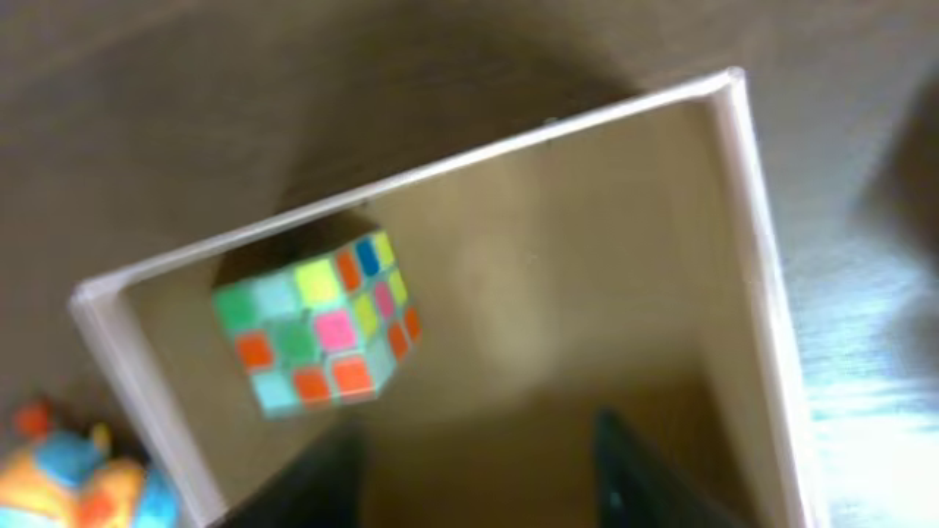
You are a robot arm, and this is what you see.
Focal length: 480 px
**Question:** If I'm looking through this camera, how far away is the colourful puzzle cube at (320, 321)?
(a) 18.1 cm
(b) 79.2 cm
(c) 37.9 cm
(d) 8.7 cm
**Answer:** (a)

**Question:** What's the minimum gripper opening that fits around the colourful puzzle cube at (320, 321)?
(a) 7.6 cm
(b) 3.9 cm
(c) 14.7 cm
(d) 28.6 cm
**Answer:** (a)

